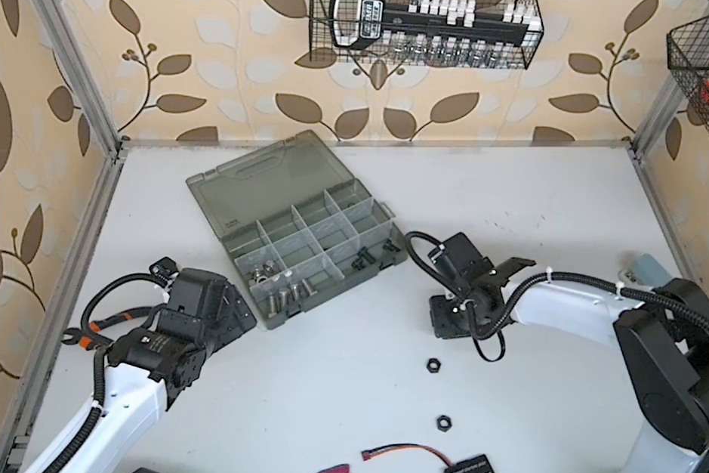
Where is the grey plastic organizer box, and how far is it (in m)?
(295, 225), 1.082 m
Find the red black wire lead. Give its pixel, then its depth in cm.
(365, 453), 82.4 cm
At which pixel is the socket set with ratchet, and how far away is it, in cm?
(417, 29), 85.0 cm
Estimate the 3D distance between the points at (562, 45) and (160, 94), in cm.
81.1
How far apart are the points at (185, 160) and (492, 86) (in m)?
0.672
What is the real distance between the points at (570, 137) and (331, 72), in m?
0.566
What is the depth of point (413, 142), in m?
1.262
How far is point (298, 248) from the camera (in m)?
1.058
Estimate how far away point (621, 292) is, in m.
0.543
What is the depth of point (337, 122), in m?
1.220
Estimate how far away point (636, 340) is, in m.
0.489
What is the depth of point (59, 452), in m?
0.474
